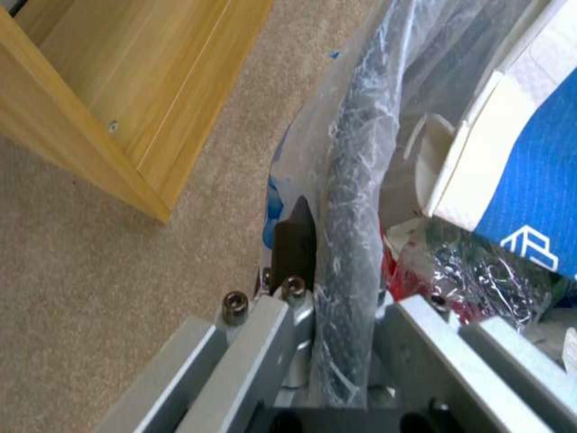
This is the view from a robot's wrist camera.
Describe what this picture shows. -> A metal robot gripper reaches down to the plastic-lined edge of a container of trash, with beige carpet and a piece of wooden furniture to the left.
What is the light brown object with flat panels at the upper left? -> It is a piece of wooden furniture, which looks like part of a shelf or an open drawer.
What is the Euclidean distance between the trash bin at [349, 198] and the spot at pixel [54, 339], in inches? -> 18.8 inches
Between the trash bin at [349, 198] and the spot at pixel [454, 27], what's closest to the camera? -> the trash bin at [349, 198]
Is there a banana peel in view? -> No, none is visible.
